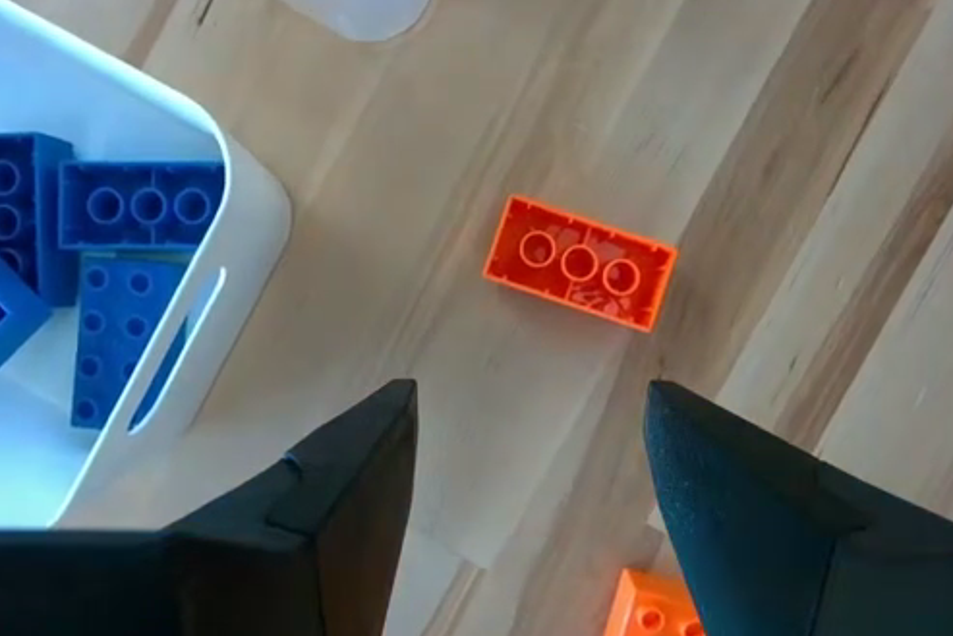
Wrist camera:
**Question:** Suppose this picture is shown in a mirrored, selfie-style preview. Does the blue brick at (134, 203) appear on the right or left side of the orange block at (563, 258)?
**Answer:** right

**Question:** To tow the blue brick at (134, 203) toward the nearer side edge of the picture, do you pull it right?
**Answer:** no

**Question:** If the photo is rotated 180 degrees, on which side of the blue block at (4, 161) does the orange block at (563, 258) appear, right or left?
**Answer:** left

**Question:** If the picture were flipped upside down, would the orange block at (563, 258) be above the blue block at (4, 161)?
**Answer:** yes

